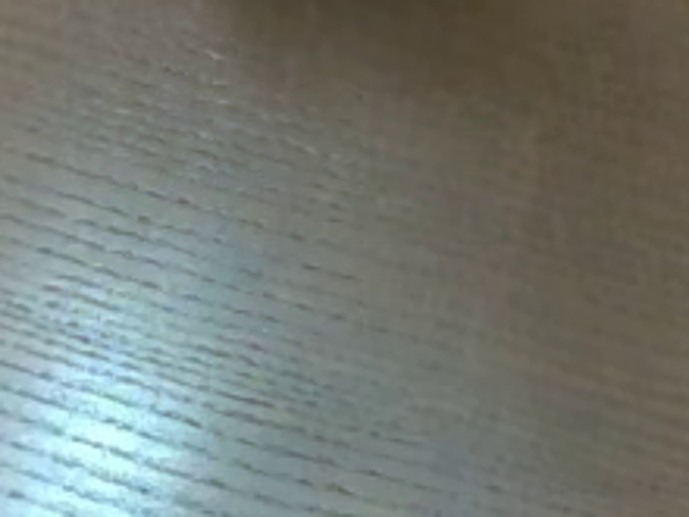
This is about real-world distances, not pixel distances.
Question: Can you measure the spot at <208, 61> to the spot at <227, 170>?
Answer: About 23 mm, straight-line.

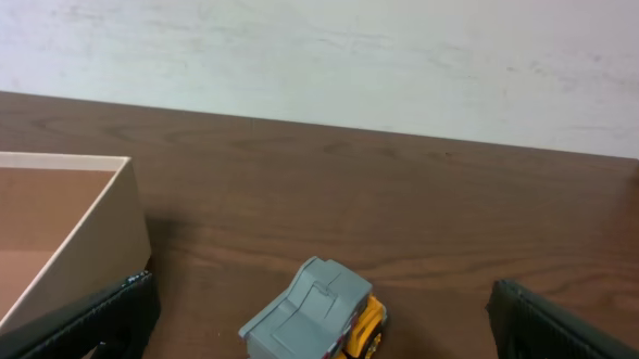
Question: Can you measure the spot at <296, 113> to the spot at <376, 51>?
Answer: About 166 mm, straight-line.

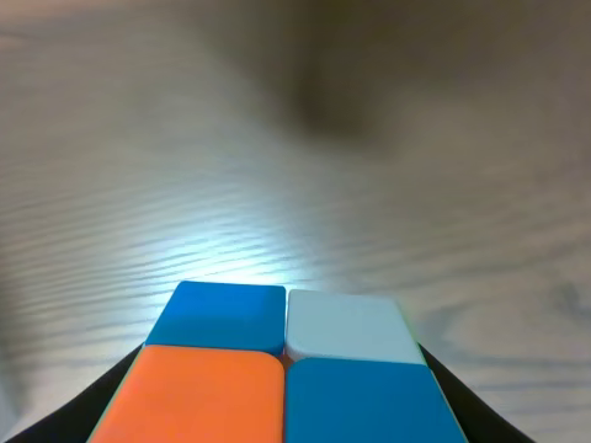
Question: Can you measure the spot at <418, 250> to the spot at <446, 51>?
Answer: About 95 mm, straight-line.

